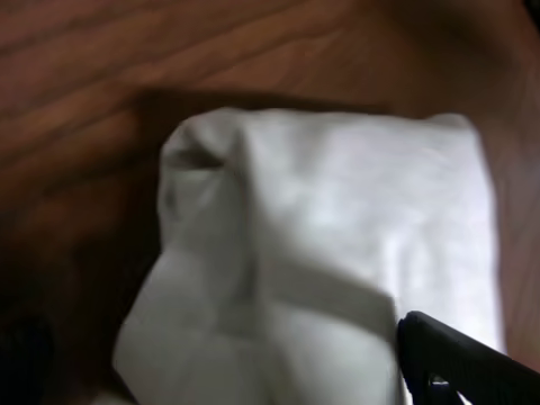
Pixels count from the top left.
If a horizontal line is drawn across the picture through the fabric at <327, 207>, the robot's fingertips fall below it.
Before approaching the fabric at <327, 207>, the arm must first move 2.8 centimeters to the right and 2.8 centimeters up.
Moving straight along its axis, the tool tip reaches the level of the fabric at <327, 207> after 1.8 centimeters.
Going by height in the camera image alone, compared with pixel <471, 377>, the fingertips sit higher.
